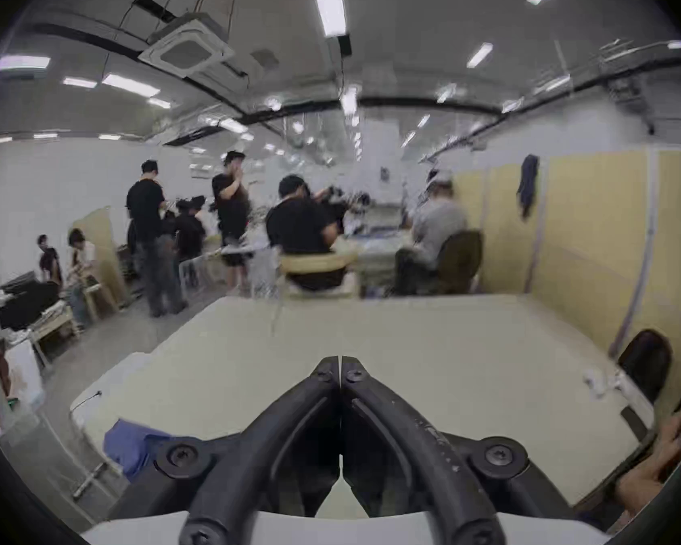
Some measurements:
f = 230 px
Operator: From the camera's point of view, is the point at <311, 243> or the point at <264, 107> farther away?
A. the point at <311, 243> B. the point at <264, 107>
Robot: B
Operator: Camera-wise, the point at <443, 394> or the point at <382, 271>, which is closer?
A. the point at <382, 271> B. the point at <443, 394>
Robot: B
Operator: Compute the depth of the point at <285, 390> in camera coordinates.
A. 252.2 centimeters B. 67.7 centimeters C. 35.1 centimeters D. 130.6 centimeters
Robot: B
Operator: distance camera the point at <361, 317>
A. 201.2 centimeters B. 112.5 centimeters
Robot: B
